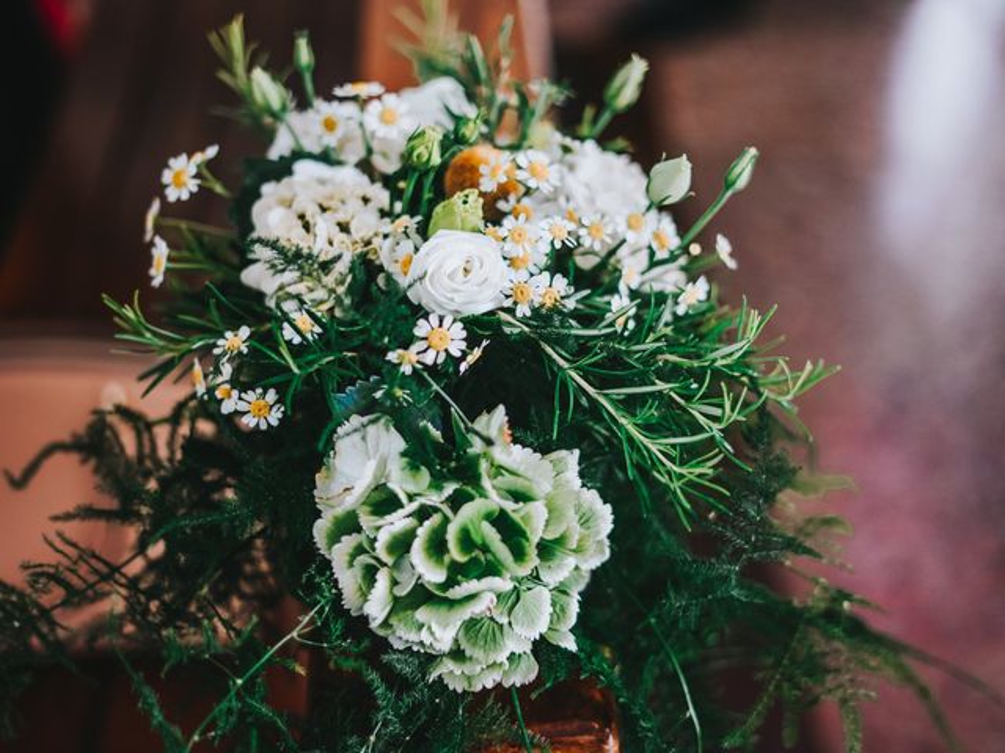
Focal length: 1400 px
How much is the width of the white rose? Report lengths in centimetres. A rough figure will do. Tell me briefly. Close to 5 cm.
